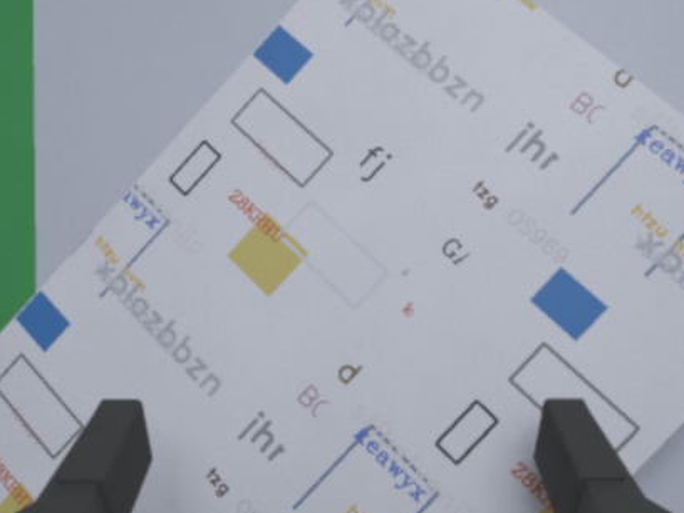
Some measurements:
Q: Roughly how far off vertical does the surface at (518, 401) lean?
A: ~90 deg
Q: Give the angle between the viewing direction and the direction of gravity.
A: ~14 deg
